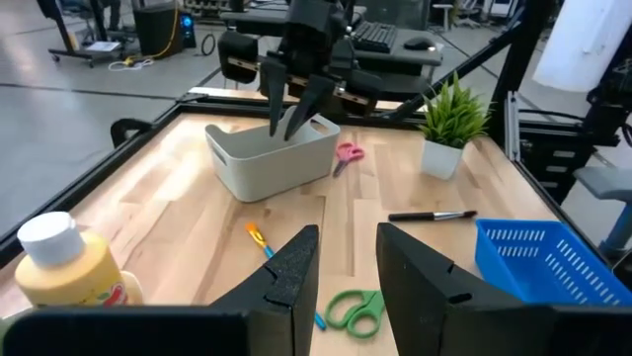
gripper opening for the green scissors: 5.9 cm.
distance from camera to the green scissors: 33.8 cm.
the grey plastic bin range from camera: 45.2 cm.
